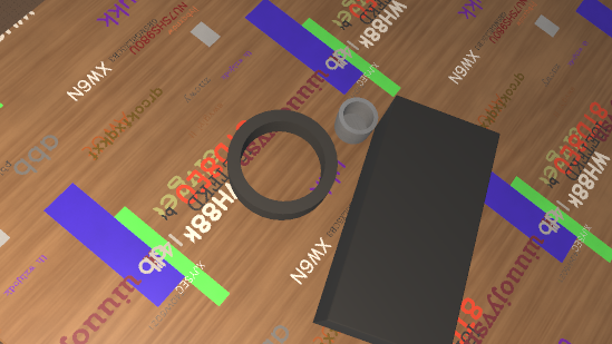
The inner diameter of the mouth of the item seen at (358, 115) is 1.1 in.
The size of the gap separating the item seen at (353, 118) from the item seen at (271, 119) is 0.6 in.
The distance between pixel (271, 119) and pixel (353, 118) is 3.4 in.
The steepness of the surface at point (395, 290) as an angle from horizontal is 0°.
